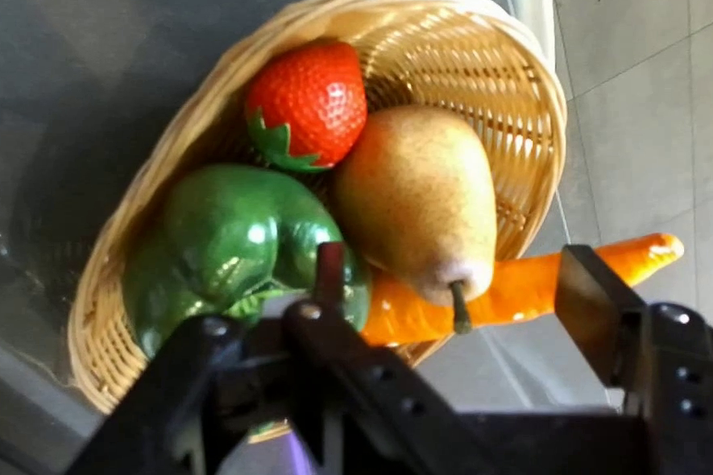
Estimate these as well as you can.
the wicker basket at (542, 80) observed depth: 20.1 cm
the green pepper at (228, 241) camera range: 17.8 cm
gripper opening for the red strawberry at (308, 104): 4.1 cm
